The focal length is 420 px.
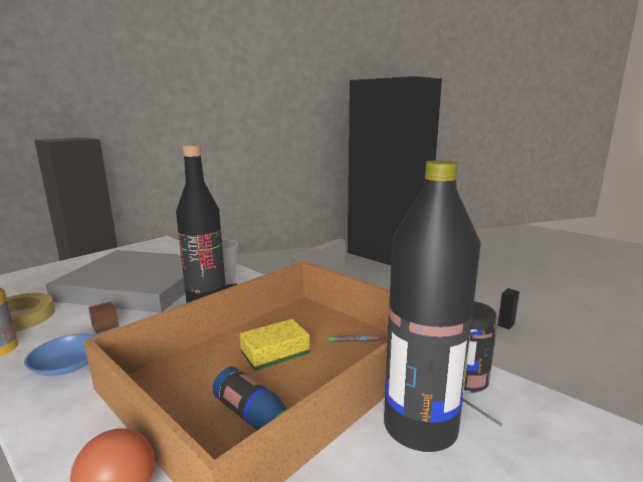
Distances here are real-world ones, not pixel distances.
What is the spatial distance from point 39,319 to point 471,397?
72.5 cm

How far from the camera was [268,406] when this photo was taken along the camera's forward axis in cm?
47.0

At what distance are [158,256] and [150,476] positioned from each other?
2.078ft

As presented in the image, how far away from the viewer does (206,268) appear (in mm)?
755

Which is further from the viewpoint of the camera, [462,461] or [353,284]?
[353,284]

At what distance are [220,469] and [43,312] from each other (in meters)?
0.57

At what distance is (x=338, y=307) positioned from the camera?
77.1cm

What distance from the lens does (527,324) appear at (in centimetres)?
245.2

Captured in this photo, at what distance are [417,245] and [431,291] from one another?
4.7cm

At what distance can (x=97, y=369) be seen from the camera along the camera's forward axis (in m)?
0.53

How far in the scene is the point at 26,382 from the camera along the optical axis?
1.909ft

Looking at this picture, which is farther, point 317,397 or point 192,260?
point 192,260

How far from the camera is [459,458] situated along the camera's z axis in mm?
451

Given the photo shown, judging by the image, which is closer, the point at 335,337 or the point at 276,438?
the point at 276,438

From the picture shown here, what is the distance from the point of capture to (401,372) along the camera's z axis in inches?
17.55

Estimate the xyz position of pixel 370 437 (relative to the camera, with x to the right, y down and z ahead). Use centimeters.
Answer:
(5.6, 22.6, 48.1)

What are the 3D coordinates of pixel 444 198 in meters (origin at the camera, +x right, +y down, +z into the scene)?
(0.117, -0.041, 0.398)
